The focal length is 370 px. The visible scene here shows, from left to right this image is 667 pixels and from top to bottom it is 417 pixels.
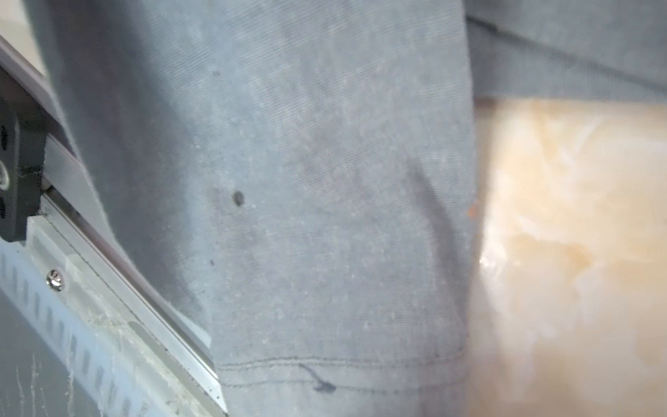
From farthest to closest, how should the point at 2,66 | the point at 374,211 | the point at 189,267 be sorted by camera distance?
the point at 2,66 → the point at 189,267 → the point at 374,211

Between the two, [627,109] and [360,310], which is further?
[360,310]

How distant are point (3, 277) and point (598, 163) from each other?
30.1 centimetres

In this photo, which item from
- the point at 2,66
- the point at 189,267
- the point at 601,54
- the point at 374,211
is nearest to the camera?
the point at 601,54

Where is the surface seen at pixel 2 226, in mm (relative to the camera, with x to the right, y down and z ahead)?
(-159, 11, 213)

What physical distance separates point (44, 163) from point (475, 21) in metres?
0.204

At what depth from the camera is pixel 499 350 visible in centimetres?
8.5

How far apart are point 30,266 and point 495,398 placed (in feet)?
0.788

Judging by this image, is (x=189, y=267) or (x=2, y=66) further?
(x=2, y=66)

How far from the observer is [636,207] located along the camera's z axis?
6.6 centimetres

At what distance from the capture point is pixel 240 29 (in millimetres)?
93

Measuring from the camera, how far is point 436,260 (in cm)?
8.3

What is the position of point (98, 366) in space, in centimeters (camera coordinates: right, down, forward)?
(-11.7, 7.7, 20.2)

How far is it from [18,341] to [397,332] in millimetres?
264

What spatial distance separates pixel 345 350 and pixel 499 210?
53 millimetres

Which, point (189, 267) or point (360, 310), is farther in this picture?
point (189, 267)

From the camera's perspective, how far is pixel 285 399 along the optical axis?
0.359 ft

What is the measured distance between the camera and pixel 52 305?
0.715ft

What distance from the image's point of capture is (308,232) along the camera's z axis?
0.321 feet

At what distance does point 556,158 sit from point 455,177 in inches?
0.86

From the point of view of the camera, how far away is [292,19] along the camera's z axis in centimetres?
8.6

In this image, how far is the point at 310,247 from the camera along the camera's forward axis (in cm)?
9.9

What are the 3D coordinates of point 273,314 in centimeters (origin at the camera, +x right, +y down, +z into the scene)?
(-1.7, 3.0, 10.9)
